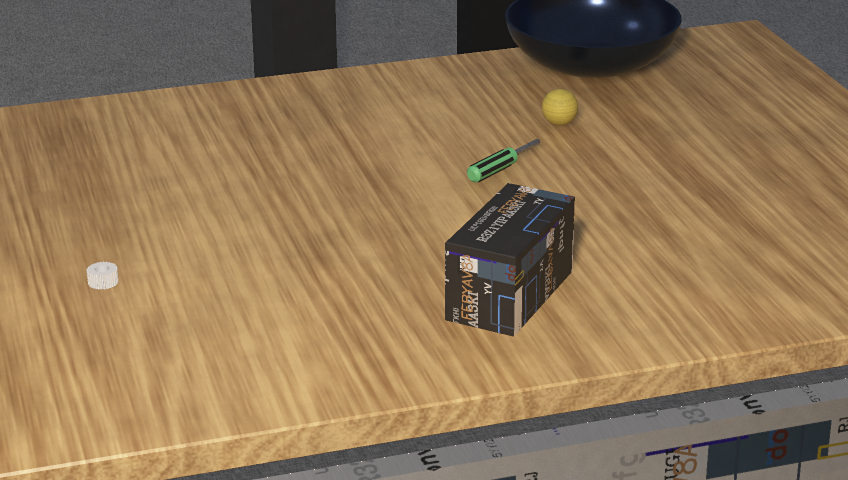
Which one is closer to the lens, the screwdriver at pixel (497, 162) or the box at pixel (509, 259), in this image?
The box is closest.

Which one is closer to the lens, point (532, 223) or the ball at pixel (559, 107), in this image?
Point (532, 223) is closest.

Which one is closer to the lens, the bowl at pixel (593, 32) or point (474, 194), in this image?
Point (474, 194) is closest.

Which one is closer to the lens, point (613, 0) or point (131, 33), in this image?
Point (613, 0) is closest.

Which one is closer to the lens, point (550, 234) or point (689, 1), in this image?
Point (550, 234) is closest.

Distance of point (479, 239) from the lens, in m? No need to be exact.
Close to 1.6 meters.

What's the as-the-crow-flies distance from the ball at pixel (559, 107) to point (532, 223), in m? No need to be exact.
They're about 0.4 meters apart.

